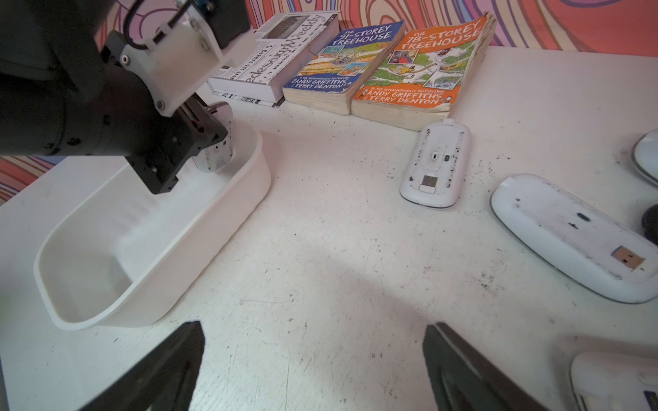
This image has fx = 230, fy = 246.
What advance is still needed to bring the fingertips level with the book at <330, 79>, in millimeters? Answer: 349 mm or so.
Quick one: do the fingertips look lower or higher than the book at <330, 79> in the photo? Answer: In the photo, the fingertips appear lower than the book at <330, 79>.
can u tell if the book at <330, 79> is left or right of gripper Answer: Right, no doubt.
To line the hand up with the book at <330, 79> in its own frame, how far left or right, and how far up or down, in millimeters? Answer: Shift 16 mm to the right and 91 mm up.
